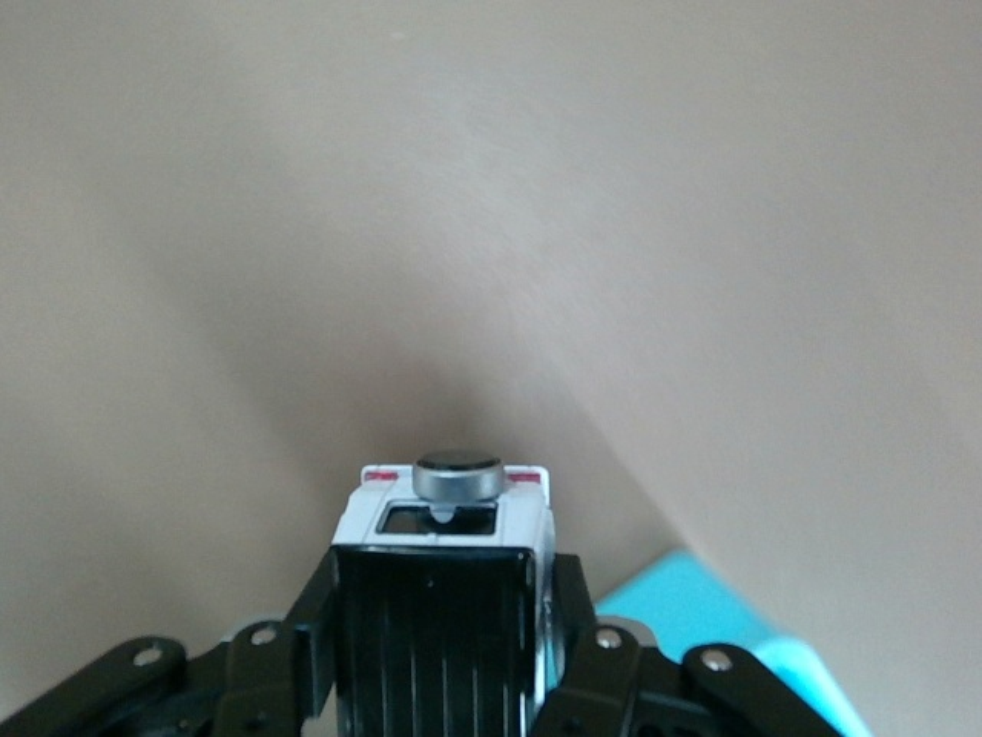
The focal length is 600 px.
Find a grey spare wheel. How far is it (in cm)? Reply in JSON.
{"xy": [459, 476], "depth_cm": 14.2}
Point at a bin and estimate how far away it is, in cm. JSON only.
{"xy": [721, 614], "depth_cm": 24.6}
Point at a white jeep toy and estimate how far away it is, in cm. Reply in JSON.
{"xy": [442, 591], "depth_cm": 12.3}
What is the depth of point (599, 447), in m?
0.29
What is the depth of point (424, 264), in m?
0.28
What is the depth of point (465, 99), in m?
0.27
